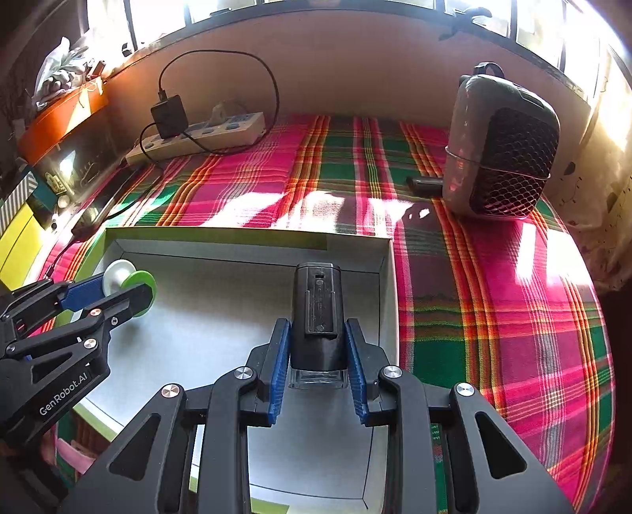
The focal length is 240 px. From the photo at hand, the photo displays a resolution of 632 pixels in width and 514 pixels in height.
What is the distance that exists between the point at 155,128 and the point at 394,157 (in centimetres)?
48.3

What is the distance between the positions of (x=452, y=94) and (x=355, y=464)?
474 mm

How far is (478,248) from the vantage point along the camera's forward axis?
172 mm

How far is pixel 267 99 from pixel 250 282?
1.147ft

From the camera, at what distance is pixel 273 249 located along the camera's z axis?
0.507 ft

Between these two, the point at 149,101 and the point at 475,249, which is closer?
the point at 475,249

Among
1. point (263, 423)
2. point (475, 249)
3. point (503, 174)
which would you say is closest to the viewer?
point (263, 423)

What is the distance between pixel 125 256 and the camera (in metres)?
0.18

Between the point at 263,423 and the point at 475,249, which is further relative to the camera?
the point at 475,249

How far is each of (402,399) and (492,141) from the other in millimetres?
176

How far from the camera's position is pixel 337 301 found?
0.12 meters

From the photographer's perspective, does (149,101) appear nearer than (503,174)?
No

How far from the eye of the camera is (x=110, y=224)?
22.4 cm

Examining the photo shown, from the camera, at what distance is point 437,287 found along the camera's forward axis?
0.15 meters

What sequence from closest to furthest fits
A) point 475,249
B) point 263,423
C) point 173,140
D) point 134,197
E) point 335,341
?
1. point 263,423
2. point 335,341
3. point 475,249
4. point 134,197
5. point 173,140

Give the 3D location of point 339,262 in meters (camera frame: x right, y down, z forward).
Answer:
(0.016, -0.002, 0.155)

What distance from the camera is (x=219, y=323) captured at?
0.475 feet

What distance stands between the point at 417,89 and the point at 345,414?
43.1 cm

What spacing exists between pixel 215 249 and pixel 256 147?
192 mm

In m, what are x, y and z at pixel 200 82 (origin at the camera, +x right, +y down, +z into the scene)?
(-0.204, -0.330, 0.309)

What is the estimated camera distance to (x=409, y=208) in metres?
0.20

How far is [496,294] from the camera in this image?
14.6 centimetres

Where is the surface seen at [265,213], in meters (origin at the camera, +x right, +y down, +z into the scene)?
(-0.042, -0.045, 0.205)
